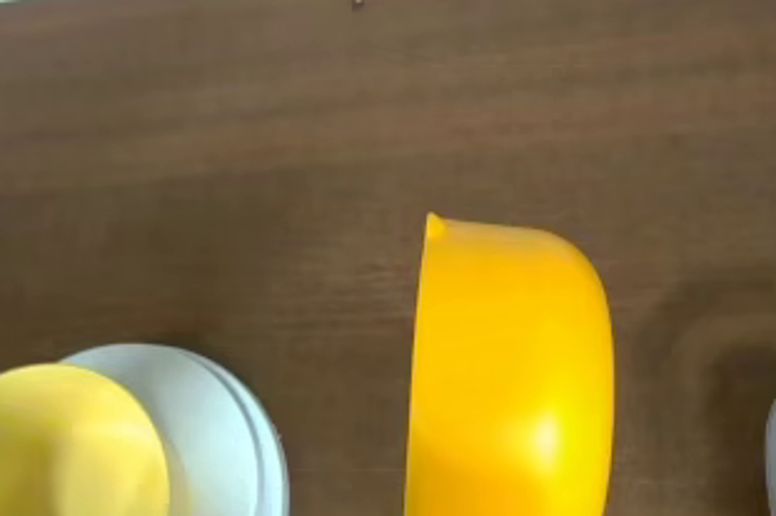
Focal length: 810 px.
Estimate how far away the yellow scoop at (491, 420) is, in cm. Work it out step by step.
Actual size ≈ 2.6 cm
Endpoints: (409, 416), (609, 428)
Apparent size = √((609 - 409)² + (428 - 416)²) = 200 px
Depth = focal length × actual size / apparent size = 810 × 2.6 / 200 = 10.5 cm
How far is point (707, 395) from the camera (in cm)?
36.4
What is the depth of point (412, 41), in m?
0.465
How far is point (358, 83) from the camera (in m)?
0.461
